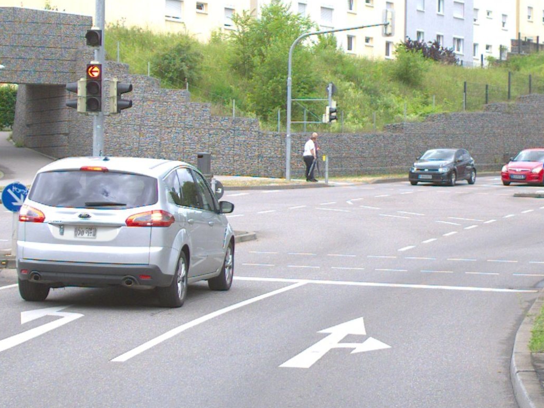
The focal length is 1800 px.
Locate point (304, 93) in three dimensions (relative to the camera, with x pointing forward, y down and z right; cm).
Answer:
(7424, -452, 133)

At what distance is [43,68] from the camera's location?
73384 millimetres

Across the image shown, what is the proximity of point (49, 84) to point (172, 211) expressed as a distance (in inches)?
2339

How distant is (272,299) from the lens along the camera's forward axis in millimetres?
21832

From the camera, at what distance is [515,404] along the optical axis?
1269cm

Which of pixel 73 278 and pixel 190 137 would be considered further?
pixel 190 137

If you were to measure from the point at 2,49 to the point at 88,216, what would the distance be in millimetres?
54669

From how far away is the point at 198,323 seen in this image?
709 inches

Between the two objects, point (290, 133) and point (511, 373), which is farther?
point (290, 133)

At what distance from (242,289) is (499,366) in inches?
310

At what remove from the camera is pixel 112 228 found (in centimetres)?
1921

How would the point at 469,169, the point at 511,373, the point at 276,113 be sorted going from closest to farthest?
the point at 511,373 → the point at 469,169 → the point at 276,113

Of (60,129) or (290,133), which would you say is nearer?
(290,133)

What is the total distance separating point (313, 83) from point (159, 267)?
5807cm

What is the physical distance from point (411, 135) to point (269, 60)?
7.00m

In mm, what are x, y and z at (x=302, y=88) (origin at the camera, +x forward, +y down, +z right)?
(73508, -4701, 1263)

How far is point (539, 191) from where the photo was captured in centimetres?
6110

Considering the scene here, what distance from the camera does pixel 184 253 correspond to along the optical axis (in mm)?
19392

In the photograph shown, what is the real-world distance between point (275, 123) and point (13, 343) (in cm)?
5525

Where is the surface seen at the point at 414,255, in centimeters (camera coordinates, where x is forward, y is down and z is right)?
(3180, 91, 252)

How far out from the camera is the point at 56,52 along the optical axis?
2903 inches

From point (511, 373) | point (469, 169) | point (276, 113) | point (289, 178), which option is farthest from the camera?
point (276, 113)

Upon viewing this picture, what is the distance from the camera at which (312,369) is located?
14.6 metres
